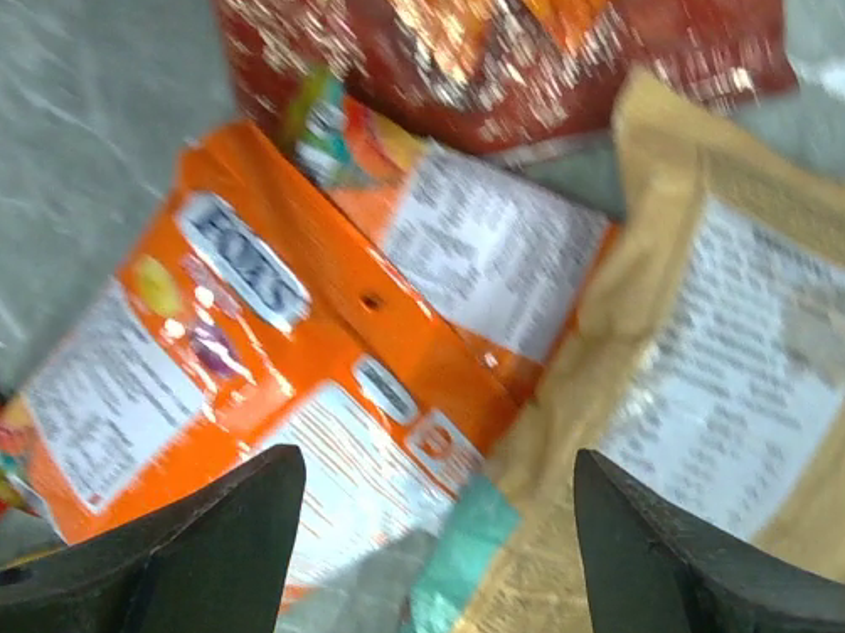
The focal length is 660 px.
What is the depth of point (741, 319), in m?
0.172
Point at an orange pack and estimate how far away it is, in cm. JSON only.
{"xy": [253, 327], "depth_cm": 18.8}
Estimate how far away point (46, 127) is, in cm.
22.6
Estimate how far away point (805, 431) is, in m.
0.181
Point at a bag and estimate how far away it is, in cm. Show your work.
Location: (488, 66)
Edges: (231, 69), (790, 69)
Apparent size = 790 - 231 = 559 px
Actual size: about 17.6 cm
Distance from the camera = focal length * actual size / apparent size = 660 * 17.6 / 559 = 20.8 cm
